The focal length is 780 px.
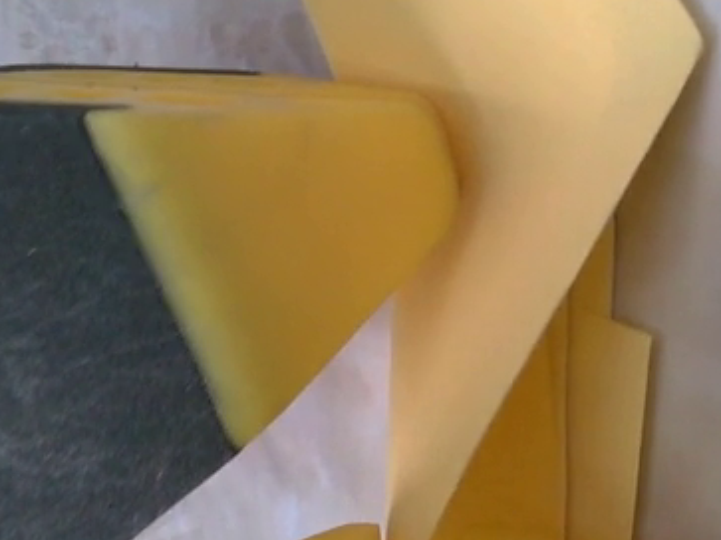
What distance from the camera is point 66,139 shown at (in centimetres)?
6.5

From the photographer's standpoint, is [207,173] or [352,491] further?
[352,491]

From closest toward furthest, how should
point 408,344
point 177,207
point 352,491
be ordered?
1. point 177,207
2. point 408,344
3. point 352,491

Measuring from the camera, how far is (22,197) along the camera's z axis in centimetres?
6.6

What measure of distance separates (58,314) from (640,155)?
2.15 inches

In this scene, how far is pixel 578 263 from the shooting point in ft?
0.26

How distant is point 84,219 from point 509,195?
0.144 feet

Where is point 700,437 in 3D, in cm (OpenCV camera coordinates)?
(3.4, 1.7, 7.5)

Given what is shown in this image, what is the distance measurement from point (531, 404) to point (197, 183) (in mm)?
45

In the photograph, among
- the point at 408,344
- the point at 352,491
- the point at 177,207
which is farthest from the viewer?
the point at 352,491

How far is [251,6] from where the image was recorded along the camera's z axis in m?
0.15

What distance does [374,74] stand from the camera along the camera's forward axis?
101 millimetres

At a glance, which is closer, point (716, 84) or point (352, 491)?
point (716, 84)

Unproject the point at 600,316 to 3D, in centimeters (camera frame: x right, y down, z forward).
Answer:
(2.6, 0.5, 8.3)

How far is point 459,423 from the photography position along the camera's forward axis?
89 millimetres

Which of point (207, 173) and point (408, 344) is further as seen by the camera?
point (408, 344)

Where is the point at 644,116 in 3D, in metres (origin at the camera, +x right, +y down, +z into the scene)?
(0.027, -0.015, 0.072)

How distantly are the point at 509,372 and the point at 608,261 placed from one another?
16mm

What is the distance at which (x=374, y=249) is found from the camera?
0.08 meters

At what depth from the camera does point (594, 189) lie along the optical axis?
3.01 inches

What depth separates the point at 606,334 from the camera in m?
0.08

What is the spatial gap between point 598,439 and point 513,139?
3.5 cm
